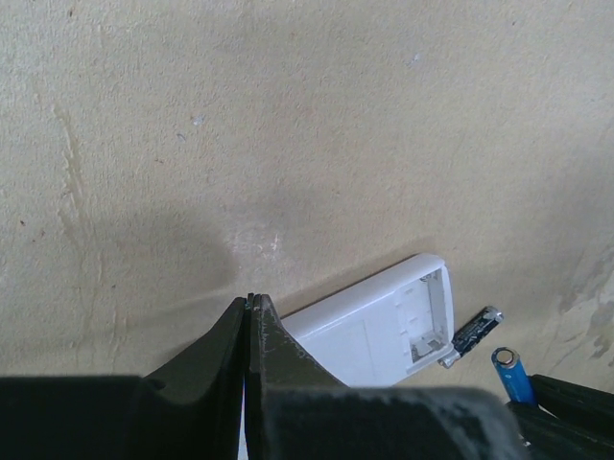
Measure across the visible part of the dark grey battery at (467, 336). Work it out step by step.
Real span ≈ 4.2 cm
Opposite edges: (439, 362), (498, 310)
Apparent span = √((498 - 439)² + (362 - 310)²) = 79 px
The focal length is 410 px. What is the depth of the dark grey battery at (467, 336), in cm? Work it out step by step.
Depth = focal length · real span / apparent span = 410 · 4.2 / 79 = 21.8 cm
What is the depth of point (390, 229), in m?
0.186
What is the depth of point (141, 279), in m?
0.150
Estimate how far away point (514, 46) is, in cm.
18.1
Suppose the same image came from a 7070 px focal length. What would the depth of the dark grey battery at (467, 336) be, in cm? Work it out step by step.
Depth = focal length · real span / apparent span = 7070 · 4.2 / 79 = 375.9 cm
